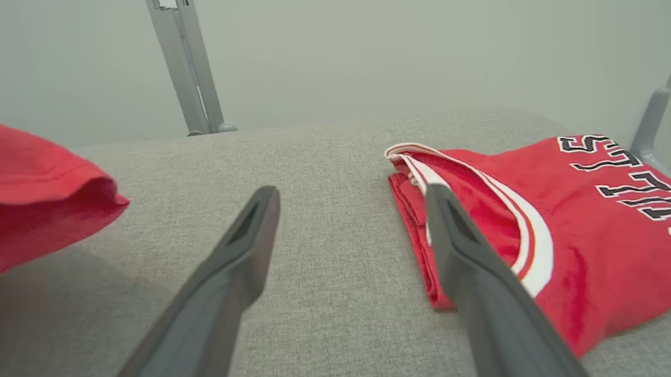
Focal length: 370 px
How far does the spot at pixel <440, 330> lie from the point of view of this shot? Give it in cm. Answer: 20.1 centimeters.
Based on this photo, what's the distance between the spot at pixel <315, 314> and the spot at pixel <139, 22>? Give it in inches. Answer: 24.3 inches.
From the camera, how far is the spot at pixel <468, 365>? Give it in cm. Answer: 18.7 centimeters.
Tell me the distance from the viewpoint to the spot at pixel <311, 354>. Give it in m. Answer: 0.194 meters.
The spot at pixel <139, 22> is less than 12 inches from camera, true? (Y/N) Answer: N.
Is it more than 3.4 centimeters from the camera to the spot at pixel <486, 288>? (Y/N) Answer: Y.
